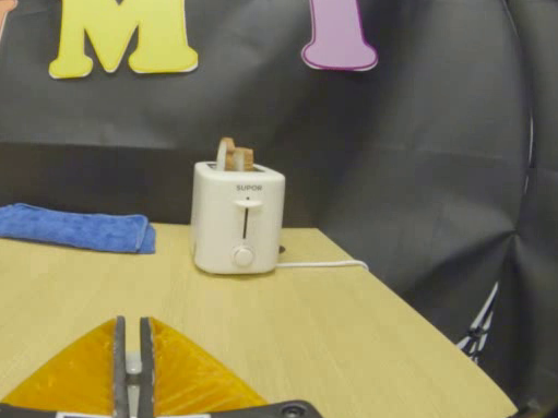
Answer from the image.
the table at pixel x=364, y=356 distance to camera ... 0.322 m.
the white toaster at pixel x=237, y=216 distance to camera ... 0.473 m.
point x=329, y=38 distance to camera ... 0.589 m.
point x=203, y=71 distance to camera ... 0.621 m.
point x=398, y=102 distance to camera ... 0.640 m.
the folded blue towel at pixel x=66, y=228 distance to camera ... 0.548 m.
